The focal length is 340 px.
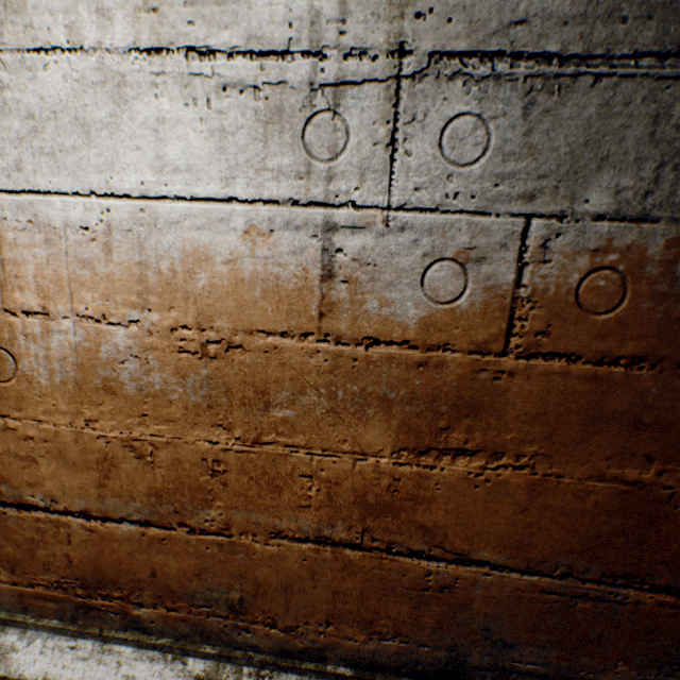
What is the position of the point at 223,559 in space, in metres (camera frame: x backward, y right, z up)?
(-1.08, -0.37, -0.70)

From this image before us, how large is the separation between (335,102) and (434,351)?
650 mm

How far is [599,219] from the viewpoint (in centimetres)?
79

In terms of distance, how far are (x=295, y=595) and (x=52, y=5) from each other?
174cm

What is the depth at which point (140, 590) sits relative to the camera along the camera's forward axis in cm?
114

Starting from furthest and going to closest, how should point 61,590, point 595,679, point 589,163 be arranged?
point 61,590 → point 595,679 → point 589,163

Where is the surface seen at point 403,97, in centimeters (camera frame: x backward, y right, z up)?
(-79, 15, 56)

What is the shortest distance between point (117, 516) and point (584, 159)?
5.37 feet

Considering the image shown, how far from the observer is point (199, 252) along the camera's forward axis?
90cm

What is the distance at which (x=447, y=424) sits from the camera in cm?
92

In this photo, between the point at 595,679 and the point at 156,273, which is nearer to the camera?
the point at 156,273

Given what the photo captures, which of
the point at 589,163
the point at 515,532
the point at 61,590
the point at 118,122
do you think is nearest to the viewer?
the point at 589,163

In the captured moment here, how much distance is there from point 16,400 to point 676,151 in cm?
187

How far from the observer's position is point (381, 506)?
0.99 metres

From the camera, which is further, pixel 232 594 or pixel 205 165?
pixel 232 594

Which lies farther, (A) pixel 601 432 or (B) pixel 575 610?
(B) pixel 575 610

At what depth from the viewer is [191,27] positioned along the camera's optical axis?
0.80 m

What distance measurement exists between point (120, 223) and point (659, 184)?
1316 millimetres

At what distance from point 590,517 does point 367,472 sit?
0.62 meters

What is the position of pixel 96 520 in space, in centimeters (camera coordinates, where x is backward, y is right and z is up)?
(-110, -79, -59)

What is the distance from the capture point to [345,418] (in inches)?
37.4

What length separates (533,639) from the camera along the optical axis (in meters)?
1.02

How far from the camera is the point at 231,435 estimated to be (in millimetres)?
997
